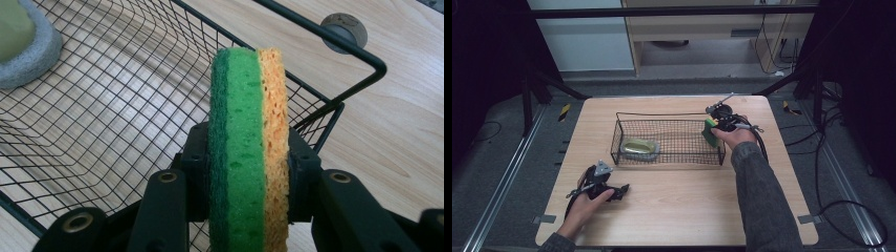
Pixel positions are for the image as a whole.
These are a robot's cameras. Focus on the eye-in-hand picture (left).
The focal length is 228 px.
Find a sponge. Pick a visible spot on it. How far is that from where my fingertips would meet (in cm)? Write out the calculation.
Where the fingertips would meet: at (239, 143), depth ≈ 11.2 cm
Sponge: at (246, 152), depth ≈ 7.4 cm
Ahead = object depth − fingertip depth = 7.4 − 11.2 = -3.8 cm
Right of the fingertips ≈ -0.1 cm
Down from the fingertips ≈ 0.0 cm
Total distance = √(ahead² + right² + down²) = √((-3.8)² + (-0.1)² + 0.0²) = 3.8 cm
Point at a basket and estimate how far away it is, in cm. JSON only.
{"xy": [104, 121], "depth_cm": 19.9}
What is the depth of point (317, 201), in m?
0.074
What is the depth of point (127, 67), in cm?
21.2
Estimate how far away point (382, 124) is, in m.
0.207
